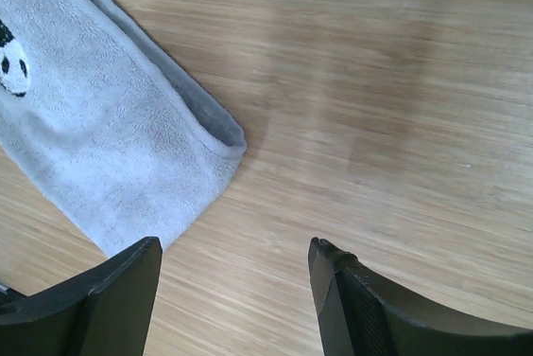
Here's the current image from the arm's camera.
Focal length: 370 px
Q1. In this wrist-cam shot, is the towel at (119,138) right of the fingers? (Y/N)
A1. N.

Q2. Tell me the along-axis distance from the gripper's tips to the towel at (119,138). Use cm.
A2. The towel at (119,138) is 8.0 cm ahead.

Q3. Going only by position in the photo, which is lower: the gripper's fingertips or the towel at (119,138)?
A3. The gripper's fingertips are lower in the photo.

